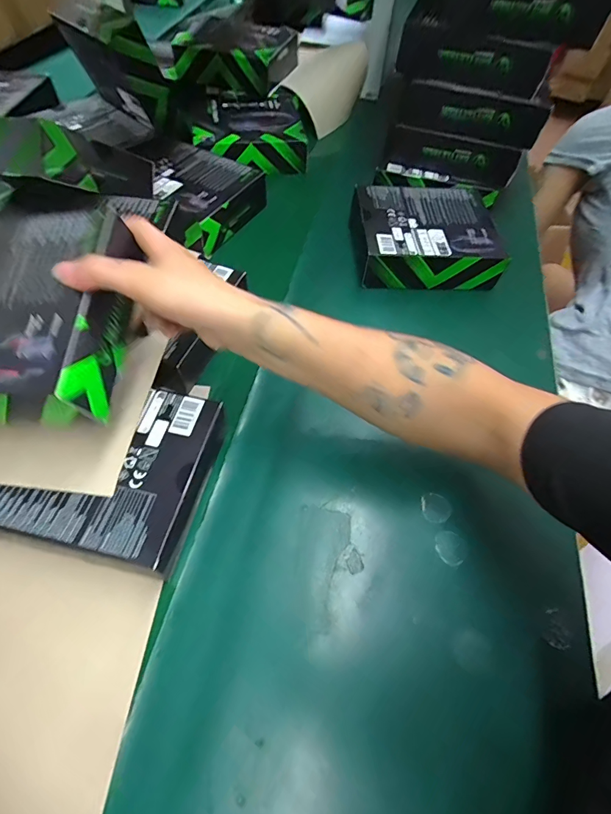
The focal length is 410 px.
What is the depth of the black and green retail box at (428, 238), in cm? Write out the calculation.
Edge pixels: (350, 236), (502, 241)
True size ≈ 21.4 cm
Apparent size = √((502 − 350)² + (241 − 236)²) = 152 px
Depth = focal length × true size ÷ apparent size = 410 × 21.4 ÷ 152 = 57.7 cm
